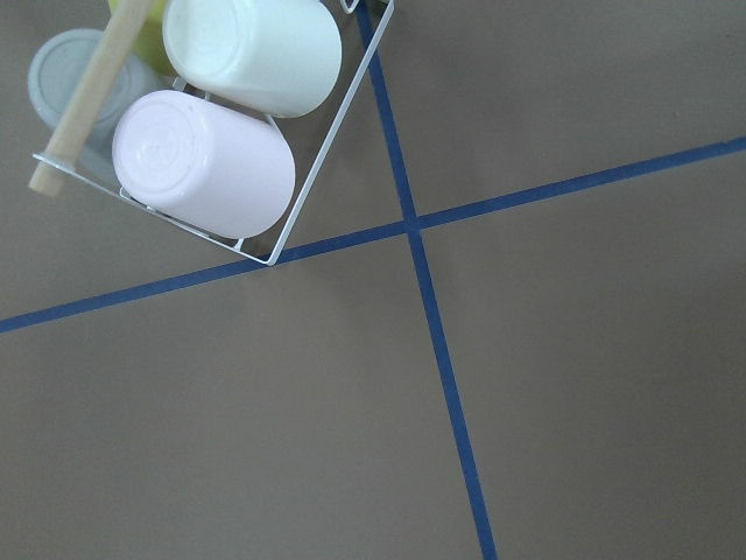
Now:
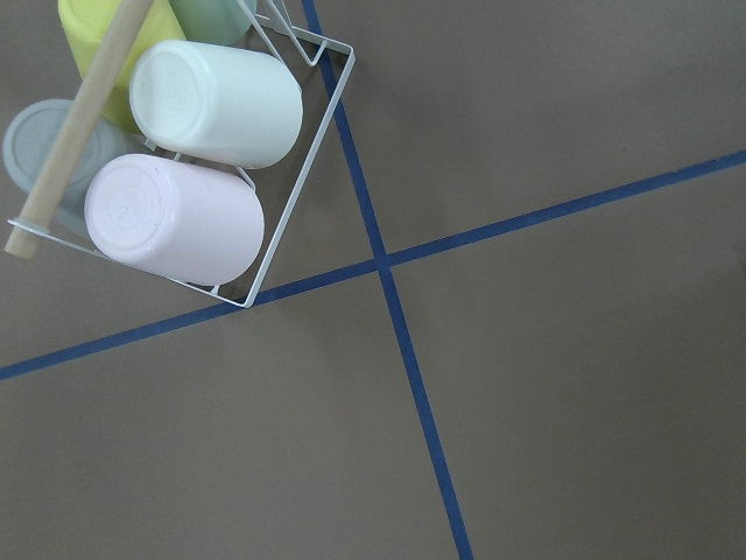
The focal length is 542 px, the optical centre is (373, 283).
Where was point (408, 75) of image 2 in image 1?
[448, 28]
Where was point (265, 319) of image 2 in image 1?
[288, 278]
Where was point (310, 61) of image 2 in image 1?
[347, 7]
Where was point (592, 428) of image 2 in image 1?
[622, 405]
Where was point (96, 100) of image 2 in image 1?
[127, 31]
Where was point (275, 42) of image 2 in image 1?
out of view
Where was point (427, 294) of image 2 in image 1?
[457, 259]
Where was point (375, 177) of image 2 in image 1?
[409, 135]
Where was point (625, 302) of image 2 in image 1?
[664, 277]
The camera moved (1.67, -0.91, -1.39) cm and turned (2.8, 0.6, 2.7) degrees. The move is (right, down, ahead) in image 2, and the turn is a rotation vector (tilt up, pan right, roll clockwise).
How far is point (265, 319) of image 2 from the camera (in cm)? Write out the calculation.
Match in image 1: (288, 278)
Lens distortion: small
Corrected for the turn = (288, 278) rotated by (-2.8, -0.6, -2.7) degrees = (283, 309)
Disparity in x = 283 - 265 = 18 px
Pixels from centre = 283 - 373 = -90 px
Depth = (focal length * move right - pixels from centre * move ahead) / disparity = (542 * 1.67 - (-90) * (-1.39)) / 18 = (905.14 - 125.1) / 18 = 780.04 / 18 = 43.3 cm
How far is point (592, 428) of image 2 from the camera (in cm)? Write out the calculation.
Match in image 1: (622, 405)
Lens distortion: small
Corrected for the turn = (622, 405) rotated by (-2.8, -0.6, -2.7) degrees = (624, 421)
Disparity in x = 624 - 592 = 32 px
Pixels from centre = 624 - 373 = 251 px
Depth = (focal length * move right - pixels from centre * move ahead) / disparity = (542 * 1.67 - 251 * (-1.39)) / 32 = (905.14 - (-348.89)) / 32 = 1254.03 / 32 = 39.2 cm
